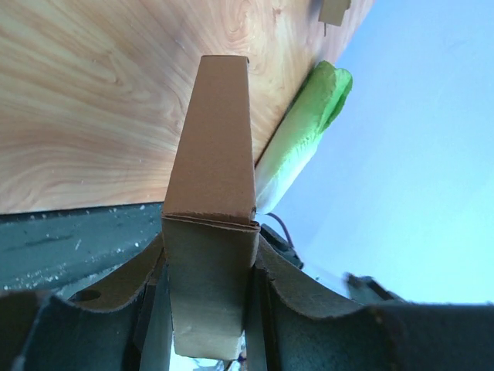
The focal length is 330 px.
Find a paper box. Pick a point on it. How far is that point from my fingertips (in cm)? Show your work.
Where the fingertips would meet: pixel (209, 228), depth: about 14.9 cm
Paper box: pixel (210, 229), depth: about 9.4 cm
Forward = object depth - fingertip depth = 9.4 - 14.9 = -5.5 cm
Right of the fingertips: about 0.1 cm
Down from the fingertips: about -0.6 cm
Straight-line distance = sqrt(forward^2 + right^2 + down^2) = sqrt((-5.5)^2 + 0.1^2 + (-0.6)^2) = 5.5 cm
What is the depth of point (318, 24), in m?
0.441
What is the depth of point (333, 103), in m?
0.544
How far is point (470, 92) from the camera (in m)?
0.732
